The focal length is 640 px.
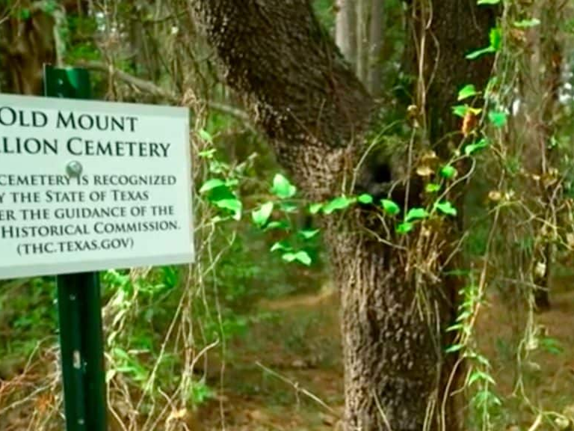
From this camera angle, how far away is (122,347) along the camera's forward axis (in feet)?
6.93

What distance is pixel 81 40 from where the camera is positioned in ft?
13.4

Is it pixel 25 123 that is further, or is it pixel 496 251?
pixel 496 251

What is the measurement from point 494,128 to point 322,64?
51 cm

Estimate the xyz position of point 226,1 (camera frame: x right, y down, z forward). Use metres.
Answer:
(-0.16, -0.56, 1.66)

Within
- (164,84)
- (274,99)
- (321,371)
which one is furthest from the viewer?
(321,371)

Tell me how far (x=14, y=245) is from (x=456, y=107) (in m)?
1.17

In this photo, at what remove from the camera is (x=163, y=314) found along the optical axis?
367 cm

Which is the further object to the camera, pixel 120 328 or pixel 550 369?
pixel 550 369

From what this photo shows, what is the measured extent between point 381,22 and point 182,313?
387 centimetres

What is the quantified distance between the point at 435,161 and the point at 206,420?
2.75 meters

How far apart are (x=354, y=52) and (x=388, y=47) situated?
149 cm

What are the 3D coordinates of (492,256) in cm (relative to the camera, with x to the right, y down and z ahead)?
(59, 12, 187)

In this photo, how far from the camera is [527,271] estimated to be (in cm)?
195

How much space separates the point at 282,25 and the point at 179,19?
2.15 ft

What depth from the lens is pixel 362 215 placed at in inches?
71.7

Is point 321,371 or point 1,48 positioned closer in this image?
point 1,48

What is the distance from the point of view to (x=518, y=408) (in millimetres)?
2265

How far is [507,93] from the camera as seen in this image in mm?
1812

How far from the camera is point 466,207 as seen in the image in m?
2.21

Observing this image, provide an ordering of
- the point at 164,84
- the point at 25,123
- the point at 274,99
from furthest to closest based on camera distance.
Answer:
the point at 164,84, the point at 274,99, the point at 25,123

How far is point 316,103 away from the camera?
1.80 m

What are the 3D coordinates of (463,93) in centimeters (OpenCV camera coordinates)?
(46, -32, 170)
